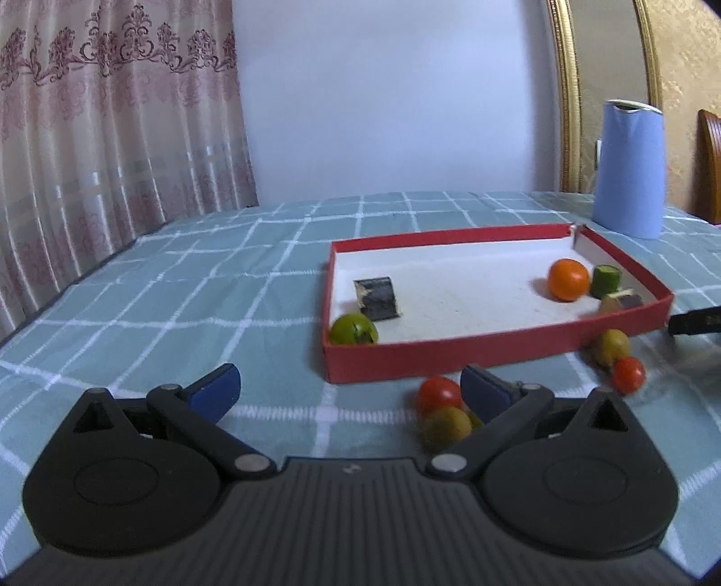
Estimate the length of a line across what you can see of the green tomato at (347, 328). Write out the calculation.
Actual span ≈ 3.1 cm
Edge pixels: (330, 328), (376, 328)
Apparent span = 376 - 330 = 46 px
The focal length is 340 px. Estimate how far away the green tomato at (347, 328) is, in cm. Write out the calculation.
Depth = focal length × actual span / apparent span = 340 × 3.1 / 46 = 22.9 cm
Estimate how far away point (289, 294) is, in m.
0.339
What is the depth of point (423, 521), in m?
0.045
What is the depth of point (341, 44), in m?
1.005
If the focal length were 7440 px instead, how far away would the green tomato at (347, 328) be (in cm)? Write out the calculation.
Depth = focal length × actual span / apparent span = 7440 × 3.1 / 46 = 501.4 cm
